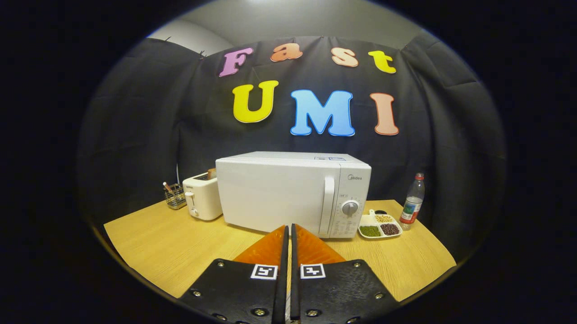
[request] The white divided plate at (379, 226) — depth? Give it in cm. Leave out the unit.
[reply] 36.4
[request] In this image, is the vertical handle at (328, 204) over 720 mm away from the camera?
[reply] no
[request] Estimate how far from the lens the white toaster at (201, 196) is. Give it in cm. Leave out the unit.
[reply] 40.8
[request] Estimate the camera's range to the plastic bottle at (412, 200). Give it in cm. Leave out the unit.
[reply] 31.6
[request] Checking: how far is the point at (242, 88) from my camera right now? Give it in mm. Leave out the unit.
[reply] 778
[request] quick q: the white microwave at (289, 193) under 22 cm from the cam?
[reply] no
